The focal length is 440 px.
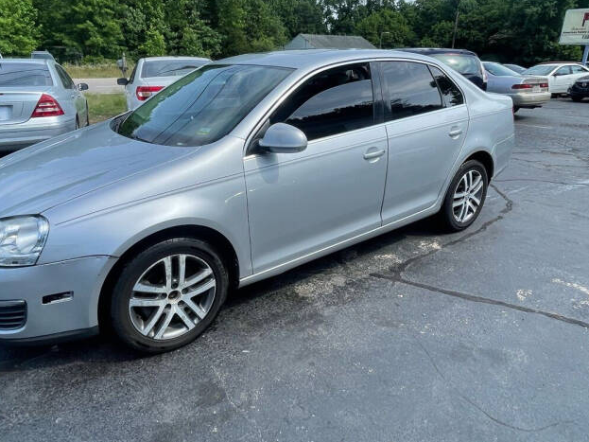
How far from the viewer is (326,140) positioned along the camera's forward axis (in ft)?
9.62

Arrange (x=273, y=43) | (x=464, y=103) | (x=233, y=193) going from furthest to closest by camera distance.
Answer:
(x=273, y=43) > (x=464, y=103) > (x=233, y=193)

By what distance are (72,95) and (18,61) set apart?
0.81 meters

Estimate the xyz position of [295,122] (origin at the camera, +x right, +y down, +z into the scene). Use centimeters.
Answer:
(0, -64, 282)

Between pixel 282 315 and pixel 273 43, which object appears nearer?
pixel 282 315

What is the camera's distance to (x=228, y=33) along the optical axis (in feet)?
164

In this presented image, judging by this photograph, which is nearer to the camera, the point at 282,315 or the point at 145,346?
the point at 145,346

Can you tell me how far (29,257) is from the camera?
2.04 m

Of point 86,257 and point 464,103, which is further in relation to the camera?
point 464,103

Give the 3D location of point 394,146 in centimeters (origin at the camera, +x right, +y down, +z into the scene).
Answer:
(74, -56, 332)

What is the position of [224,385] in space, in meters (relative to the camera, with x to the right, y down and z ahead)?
(-0.37, 0.85, 2.30)

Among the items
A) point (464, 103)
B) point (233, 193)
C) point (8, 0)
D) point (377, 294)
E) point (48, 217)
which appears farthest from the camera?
point (8, 0)

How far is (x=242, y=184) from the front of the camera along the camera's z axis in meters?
2.54

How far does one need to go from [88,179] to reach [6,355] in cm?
112

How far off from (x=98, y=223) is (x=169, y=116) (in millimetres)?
1255

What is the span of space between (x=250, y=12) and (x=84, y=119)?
5149 centimetres

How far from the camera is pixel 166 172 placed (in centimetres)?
234

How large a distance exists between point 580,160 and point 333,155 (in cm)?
644

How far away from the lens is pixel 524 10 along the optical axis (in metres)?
52.3

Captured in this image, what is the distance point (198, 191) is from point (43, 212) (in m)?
0.77

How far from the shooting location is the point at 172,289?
2.44 meters

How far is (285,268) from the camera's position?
9.60 feet

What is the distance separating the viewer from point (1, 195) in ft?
7.65
